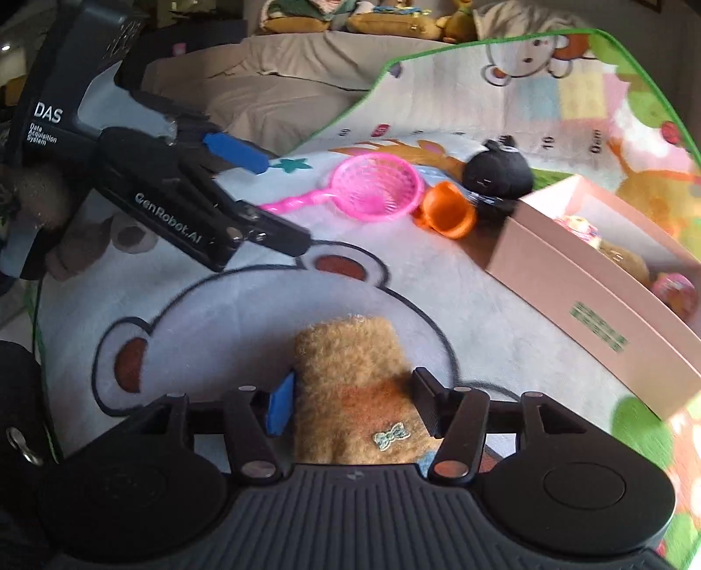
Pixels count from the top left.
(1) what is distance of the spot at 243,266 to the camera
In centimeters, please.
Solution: Roughly 22.6 cm
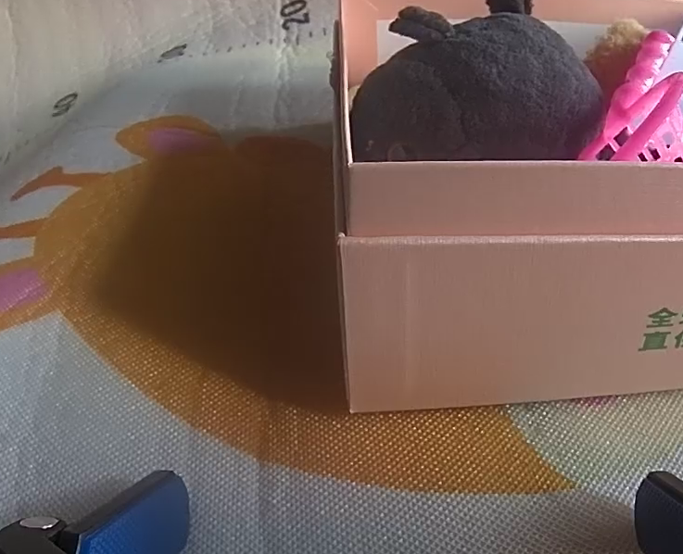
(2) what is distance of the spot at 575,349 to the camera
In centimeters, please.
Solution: Roughly 16.1 cm
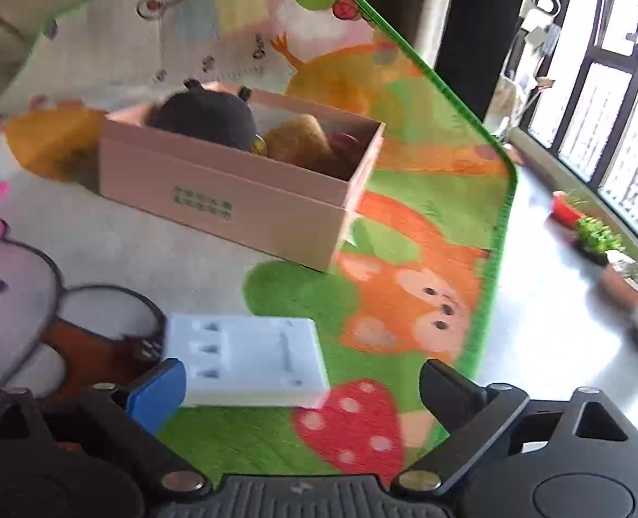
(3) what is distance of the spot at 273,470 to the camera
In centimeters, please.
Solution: Roughly 15.4 cm
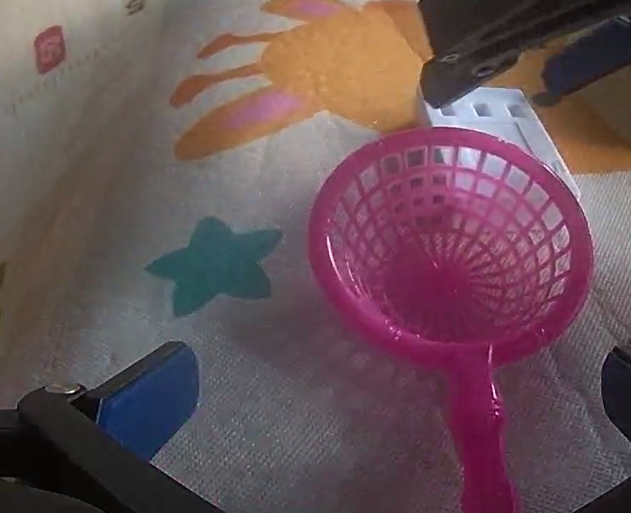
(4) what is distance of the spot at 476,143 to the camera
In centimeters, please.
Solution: Roughly 19.6 cm
